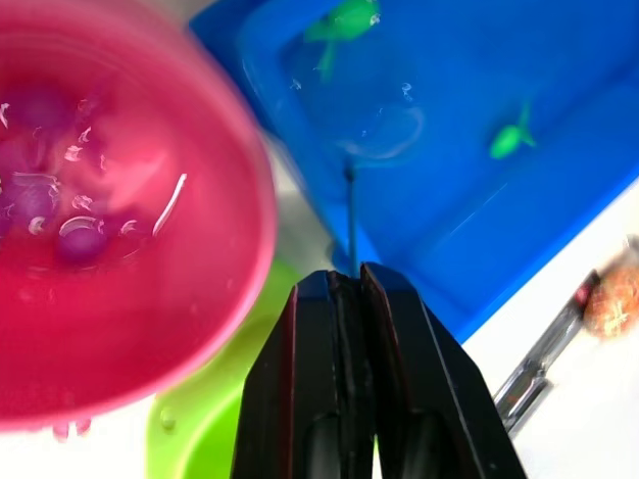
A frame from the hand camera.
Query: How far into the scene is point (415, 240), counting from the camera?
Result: Roughly 24.1 centimeters from the viewpoint.
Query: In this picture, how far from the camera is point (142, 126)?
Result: Its depth is about 13.8 centimeters.
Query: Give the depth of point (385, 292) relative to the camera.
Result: 7.2 centimeters.
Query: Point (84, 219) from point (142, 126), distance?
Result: It comes to 4.2 centimeters.
